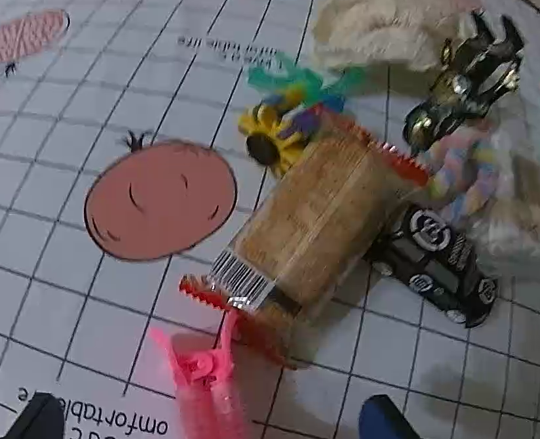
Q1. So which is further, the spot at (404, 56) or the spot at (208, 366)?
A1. the spot at (404, 56)

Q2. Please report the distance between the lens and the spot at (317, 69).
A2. about 9.4 inches

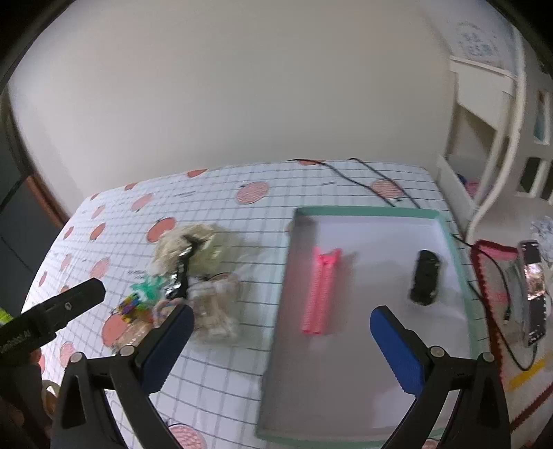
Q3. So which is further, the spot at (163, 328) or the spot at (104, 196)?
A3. the spot at (104, 196)

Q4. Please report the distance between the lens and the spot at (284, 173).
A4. about 17.1 inches

